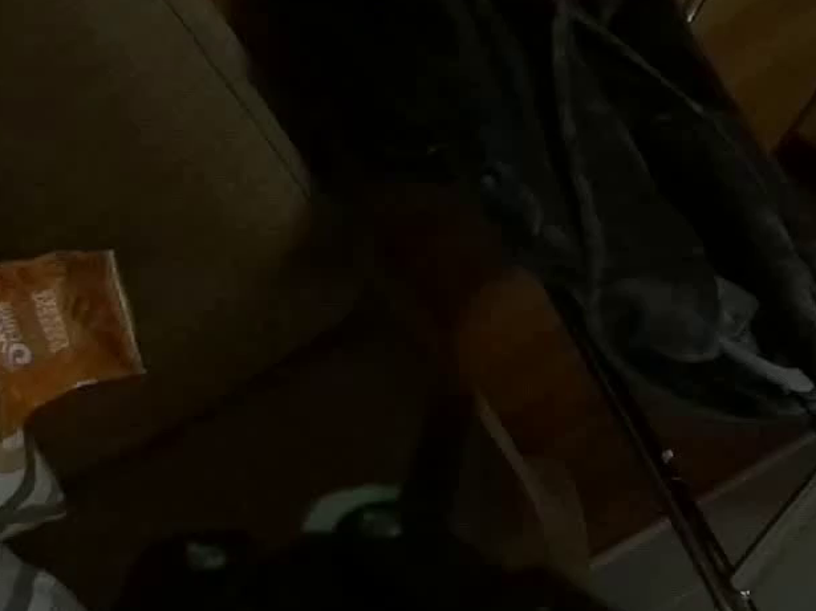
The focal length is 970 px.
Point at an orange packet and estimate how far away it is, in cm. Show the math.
Location: (40, 309)
Endpoints: (24, 261), (67, 392)
Size in pixels = √((67 − 24)² + (392 − 261)²) = 138 px
Real size ≈ 11.8 cm
Depth = focal length × real size / size in pixels = 970 × 11.8 / 138 = 82.9 cm
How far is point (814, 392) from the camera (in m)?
0.746
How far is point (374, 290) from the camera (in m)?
0.986
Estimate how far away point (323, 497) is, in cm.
103.7
